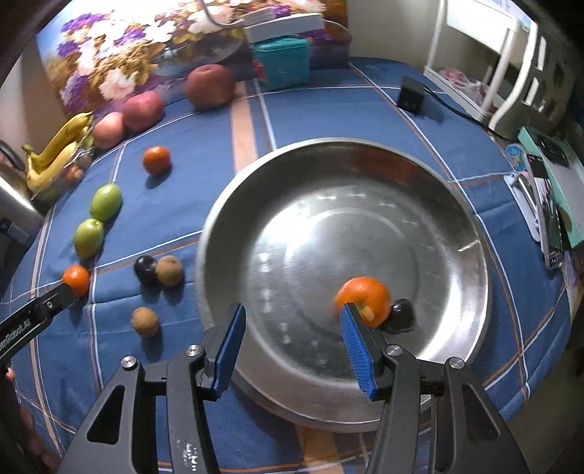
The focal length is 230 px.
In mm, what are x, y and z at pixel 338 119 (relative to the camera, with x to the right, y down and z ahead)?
(60, -166, 243)

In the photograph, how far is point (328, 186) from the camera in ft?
0.656

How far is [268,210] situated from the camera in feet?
0.625

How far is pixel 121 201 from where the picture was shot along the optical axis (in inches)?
8.58

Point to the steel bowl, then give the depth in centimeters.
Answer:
(208, 233), 15.5 centimeters

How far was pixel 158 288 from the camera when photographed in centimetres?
17.3

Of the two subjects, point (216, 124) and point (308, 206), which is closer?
point (308, 206)

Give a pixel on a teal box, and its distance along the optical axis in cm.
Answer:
[281,62], 23.9 cm

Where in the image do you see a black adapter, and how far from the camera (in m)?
[411, 98], 0.233 m

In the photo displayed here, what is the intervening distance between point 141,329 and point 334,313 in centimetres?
15.5

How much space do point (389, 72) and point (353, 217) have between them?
0.388 metres

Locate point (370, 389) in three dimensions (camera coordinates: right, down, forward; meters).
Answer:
(0.027, 0.047, 0.062)

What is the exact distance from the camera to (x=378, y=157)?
184mm

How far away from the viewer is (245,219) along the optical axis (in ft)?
0.588

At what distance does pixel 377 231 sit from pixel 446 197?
76 millimetres

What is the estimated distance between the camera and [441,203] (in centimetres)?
16.7

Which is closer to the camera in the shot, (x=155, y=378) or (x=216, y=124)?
(x=155, y=378)

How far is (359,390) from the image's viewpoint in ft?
0.434

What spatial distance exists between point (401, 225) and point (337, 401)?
15.4 centimetres

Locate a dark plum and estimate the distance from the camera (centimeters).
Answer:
(402, 315), 13.6 centimeters

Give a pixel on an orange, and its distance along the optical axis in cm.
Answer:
(363, 301), 13.2 cm

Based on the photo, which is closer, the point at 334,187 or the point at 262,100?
the point at 334,187
